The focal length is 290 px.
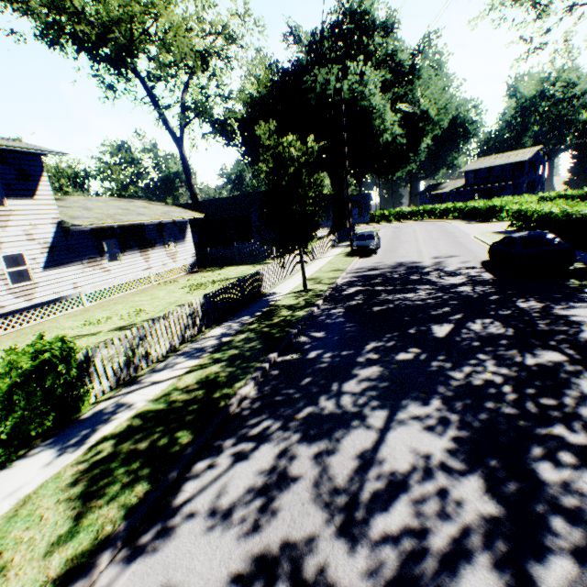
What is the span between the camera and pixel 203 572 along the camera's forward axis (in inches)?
132

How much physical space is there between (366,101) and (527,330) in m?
29.5

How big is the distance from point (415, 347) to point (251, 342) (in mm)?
4720

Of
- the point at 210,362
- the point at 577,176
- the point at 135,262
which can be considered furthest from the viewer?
the point at 577,176

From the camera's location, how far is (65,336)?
674 cm

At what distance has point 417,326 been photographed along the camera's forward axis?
9.09 meters

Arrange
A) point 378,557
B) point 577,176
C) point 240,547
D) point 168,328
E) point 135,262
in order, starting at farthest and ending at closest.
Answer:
point 577,176 → point 135,262 → point 168,328 → point 240,547 → point 378,557

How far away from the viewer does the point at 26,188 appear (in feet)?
46.8

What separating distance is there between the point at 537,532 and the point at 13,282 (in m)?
25.7

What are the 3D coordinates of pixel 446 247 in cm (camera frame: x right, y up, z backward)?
(1158, 351, -2225)

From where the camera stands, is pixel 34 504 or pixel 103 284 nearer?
pixel 34 504

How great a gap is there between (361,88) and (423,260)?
820 inches

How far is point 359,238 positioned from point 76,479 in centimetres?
2203

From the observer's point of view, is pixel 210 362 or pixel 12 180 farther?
pixel 12 180

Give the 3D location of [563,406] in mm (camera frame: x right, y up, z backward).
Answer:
(4713, -1976, -5121)

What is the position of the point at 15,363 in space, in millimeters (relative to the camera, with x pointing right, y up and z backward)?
(-5190, -1308, -5473)

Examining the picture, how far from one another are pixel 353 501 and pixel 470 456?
6.34 feet

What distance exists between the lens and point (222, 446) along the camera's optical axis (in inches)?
205

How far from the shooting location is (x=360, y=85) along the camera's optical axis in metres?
30.1

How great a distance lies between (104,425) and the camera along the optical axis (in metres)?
6.02

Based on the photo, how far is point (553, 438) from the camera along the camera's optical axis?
14.8 ft

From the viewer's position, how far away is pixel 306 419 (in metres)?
5.60

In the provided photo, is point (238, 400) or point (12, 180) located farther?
point (12, 180)
